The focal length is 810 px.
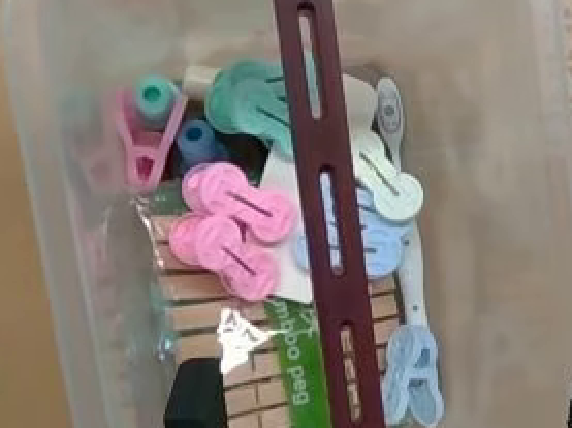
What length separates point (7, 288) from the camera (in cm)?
43.0

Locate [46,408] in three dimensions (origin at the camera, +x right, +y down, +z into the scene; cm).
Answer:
(-12.7, 10.4, 43.2)

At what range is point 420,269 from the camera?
1.379ft

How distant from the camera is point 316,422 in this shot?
1.326ft

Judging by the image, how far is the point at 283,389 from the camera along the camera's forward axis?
15.78 inches

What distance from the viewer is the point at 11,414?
16.92 inches

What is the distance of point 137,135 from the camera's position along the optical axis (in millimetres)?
405

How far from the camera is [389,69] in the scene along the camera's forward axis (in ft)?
1.39

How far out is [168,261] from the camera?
392 millimetres

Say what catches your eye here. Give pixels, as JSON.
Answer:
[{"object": "handle", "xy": [316, 174]}]
